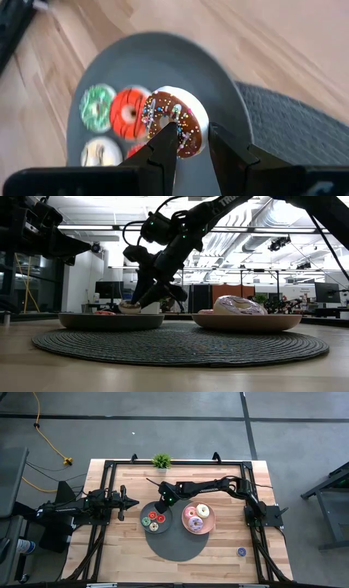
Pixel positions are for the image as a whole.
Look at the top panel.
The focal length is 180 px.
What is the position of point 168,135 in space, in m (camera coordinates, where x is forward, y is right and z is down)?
(0.083, -0.004, 0.017)

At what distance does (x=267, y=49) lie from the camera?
5.26 inches

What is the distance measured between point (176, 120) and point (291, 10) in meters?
0.116

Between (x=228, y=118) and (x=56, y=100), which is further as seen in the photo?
(x=56, y=100)

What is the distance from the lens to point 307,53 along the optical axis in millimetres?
122

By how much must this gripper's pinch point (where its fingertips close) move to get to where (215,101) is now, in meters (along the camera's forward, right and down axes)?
(0.030, 0.020, -0.016)

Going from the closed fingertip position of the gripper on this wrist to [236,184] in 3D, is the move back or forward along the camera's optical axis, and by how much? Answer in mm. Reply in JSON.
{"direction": "back", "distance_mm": 42}

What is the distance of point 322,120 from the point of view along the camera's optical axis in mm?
115

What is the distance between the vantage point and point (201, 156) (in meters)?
0.146

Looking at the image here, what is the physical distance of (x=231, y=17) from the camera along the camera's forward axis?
147 millimetres

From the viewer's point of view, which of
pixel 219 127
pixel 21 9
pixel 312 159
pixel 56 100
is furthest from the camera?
pixel 21 9

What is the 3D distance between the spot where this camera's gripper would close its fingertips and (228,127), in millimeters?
35

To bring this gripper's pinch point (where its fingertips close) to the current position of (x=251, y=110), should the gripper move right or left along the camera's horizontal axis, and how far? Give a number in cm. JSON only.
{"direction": "right", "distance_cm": 4.5}

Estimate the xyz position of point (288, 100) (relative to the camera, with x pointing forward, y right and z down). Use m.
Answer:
(0.124, 0.078, 0.001)

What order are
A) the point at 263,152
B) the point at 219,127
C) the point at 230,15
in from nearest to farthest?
the point at 263,152
the point at 219,127
the point at 230,15

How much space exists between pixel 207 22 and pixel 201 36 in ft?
0.044

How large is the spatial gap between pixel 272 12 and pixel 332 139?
0.099m

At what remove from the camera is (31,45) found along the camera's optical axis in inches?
11.52

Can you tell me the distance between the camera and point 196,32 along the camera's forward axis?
161mm

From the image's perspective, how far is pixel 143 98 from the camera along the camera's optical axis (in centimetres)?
15.3

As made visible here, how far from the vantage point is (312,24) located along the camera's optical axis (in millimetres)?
122

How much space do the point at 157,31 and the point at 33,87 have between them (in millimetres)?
240

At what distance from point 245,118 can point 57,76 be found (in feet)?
0.863

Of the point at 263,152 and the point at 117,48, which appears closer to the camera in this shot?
the point at 263,152

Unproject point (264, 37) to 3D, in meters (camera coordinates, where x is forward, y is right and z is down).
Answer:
(0.135, 0.067, -0.047)

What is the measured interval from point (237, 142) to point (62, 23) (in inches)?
11.51
